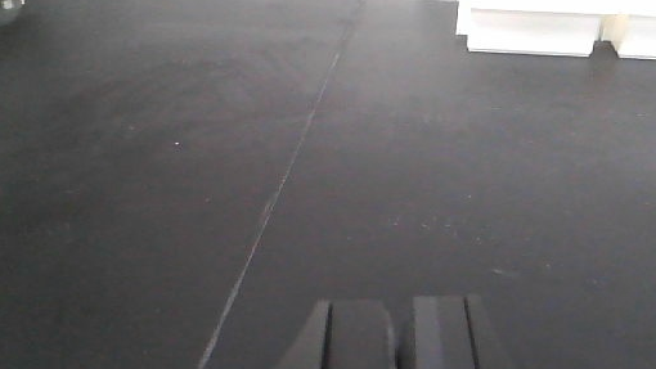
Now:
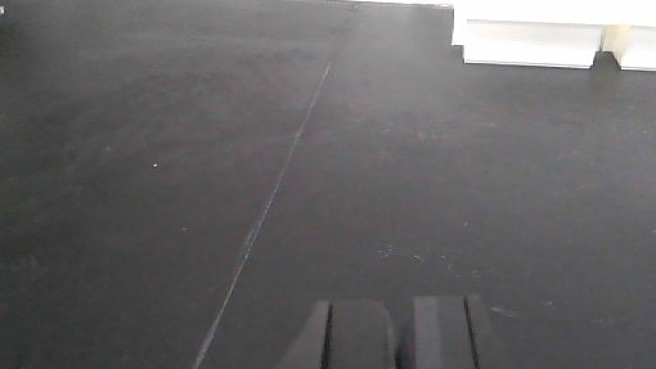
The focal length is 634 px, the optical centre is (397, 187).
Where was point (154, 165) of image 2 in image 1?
[176, 143]
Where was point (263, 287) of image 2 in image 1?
[281, 250]
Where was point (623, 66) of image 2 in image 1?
[620, 54]
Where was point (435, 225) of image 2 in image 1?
[441, 197]
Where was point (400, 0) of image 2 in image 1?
out of view
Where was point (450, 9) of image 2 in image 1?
[454, 1]
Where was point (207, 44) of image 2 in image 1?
[221, 33]
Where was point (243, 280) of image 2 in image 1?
[263, 245]
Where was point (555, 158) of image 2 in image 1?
[554, 138]
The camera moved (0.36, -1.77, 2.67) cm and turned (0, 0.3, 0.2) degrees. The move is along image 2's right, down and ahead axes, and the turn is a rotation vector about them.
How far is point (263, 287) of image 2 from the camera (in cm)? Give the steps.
Match in image 1: (281, 250)
Lens distortion: small
Corrected for the turn = (281, 250) rotated by (0, -0.3, -0.2) degrees = (278, 250)
Parallax in y = 250 - 287 = -37 px
Pixels from centre = 250 - 187 = 63 px
Depth = (focal length · move down - pixels from centre · move ahead) / parallax = (634 · (-1.77) - 63 · 2.67) / (-37) = (-1122.18 - 168.21) / (-37) = -1290.39 / (-37) = 34.9 cm
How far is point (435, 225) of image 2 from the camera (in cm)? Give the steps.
Match in image 1: (441, 197)
Lens distortion: small
Corrected for the turn = (441, 197) rotated by (0, -0.3, -0.2) degrees = (438, 197)
Parallax in y = 197 - 225 = -28 px
Pixels from centre = 197 - 187 = 10 px
Depth = (focal length · move down - pixels from centre · move ahead) / parallax = (634 · (-1.77) - 10 · 2.67) / (-28) = (-1122.18 - 26.7) / (-28) = -1148.88 / (-28) = 41.0 cm
